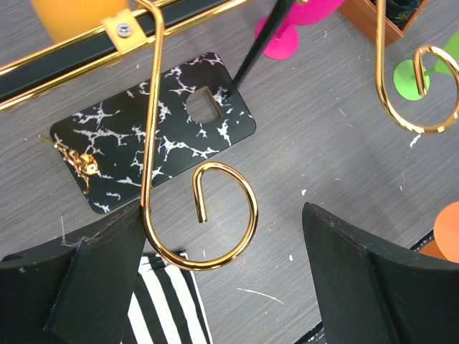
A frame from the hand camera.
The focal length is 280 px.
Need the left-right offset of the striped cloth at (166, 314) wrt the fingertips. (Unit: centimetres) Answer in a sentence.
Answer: With respect to the gripper tips, the lateral displacement of the striped cloth at (166, 314) is 8.7 centimetres left.
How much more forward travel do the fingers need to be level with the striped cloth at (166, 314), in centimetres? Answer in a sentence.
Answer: The forward distance from the fingertips along the tool axis to the striped cloth at (166, 314) is 1.4 centimetres.
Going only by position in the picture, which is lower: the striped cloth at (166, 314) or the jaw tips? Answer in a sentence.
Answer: In the picture, the striped cloth at (166, 314) appears lower than the jaw tips.
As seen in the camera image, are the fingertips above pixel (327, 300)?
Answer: Yes.
